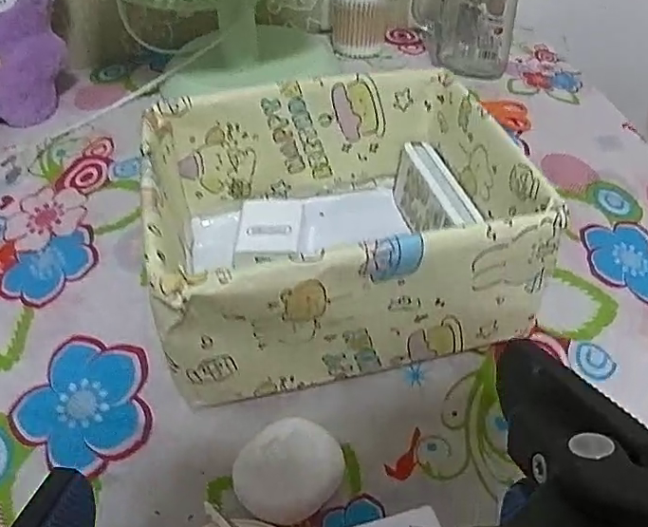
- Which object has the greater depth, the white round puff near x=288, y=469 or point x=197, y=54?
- point x=197, y=54
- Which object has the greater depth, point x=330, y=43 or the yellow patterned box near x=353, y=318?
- point x=330, y=43
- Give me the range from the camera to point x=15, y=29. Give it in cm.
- 45.4cm
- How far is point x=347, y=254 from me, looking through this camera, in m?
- 0.237m
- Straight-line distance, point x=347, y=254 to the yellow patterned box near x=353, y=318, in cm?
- 4.0cm
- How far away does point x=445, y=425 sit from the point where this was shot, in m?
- 0.289m
